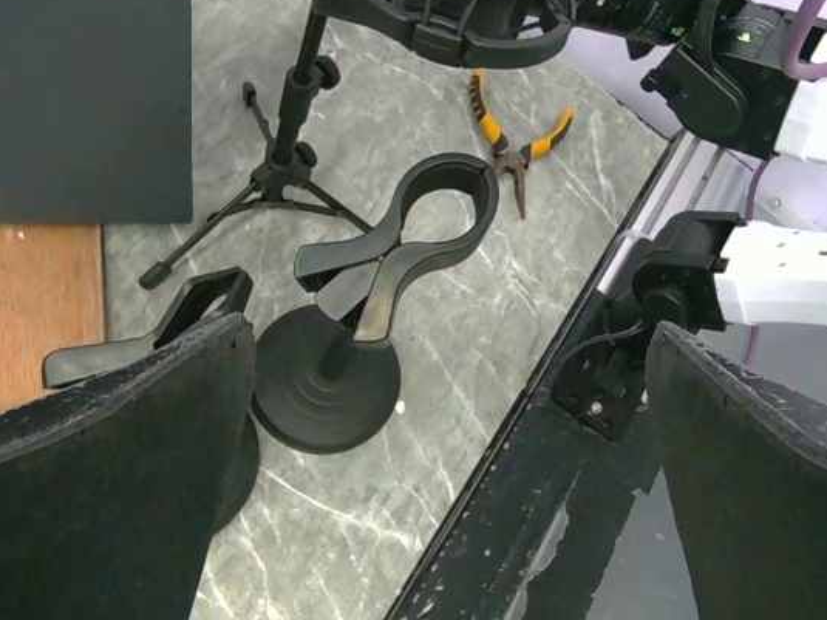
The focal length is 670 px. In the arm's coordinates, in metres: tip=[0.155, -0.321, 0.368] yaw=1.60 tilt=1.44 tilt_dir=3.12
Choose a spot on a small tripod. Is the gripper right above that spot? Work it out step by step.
Small tripod: pixel (269, 180)
Going straight down, the gripper lands at: (269, 537)
Gap right in the image ≈ -0.044 m
Gap up in the image ≈ 0.234 m
Image right, in the arm's axes = (cos(yaw), sin(yaw)) = (cos(1.60), sin(1.60)) = (-0.029, 1.000)
Image up, in the arm's axes = (-sin(yaw), cos(yaw)) = (-1.000, -0.029)
Move = gap right × image right + gap up × image up = -0.044 × (-0.029, 1.000) + 0.234 × (-1.000, -0.029) = (-0.233, -0.051) m
New position = tip + move = (0.155, -0.321) + (-0.233, -0.051) = (-0.078, -0.372) m
Distance to move = √((-0.233)² + (-0.051)²) = 0.239 m
Lined up (within 0.02 m)? 0.239 ≥ 0.02, so no
